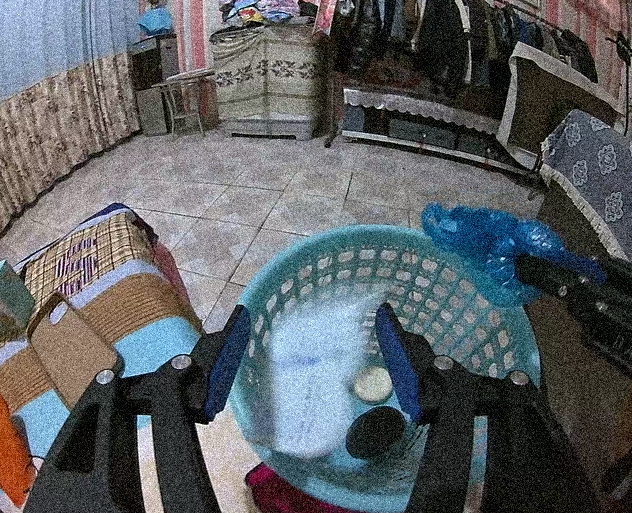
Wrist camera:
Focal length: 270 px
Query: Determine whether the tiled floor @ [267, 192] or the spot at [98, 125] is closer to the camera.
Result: The tiled floor @ [267, 192] is closer to the camera.
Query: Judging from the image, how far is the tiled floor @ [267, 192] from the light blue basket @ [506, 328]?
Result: Estimated: 1.233 meters.
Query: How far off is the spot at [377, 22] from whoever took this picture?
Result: Around 1.143 meters.
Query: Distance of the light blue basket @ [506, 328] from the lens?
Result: I'd say 0.204 meters.
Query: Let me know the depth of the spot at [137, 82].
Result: Maybe 1.829 meters.
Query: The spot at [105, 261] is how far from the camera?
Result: About 0.247 meters.
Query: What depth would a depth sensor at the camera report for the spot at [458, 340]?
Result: It's about 0.268 meters away.
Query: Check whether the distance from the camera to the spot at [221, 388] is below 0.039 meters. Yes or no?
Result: No.
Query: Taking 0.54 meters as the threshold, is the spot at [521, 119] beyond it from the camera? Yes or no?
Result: Yes.
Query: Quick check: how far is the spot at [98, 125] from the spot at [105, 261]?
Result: Close to 2.613 meters.
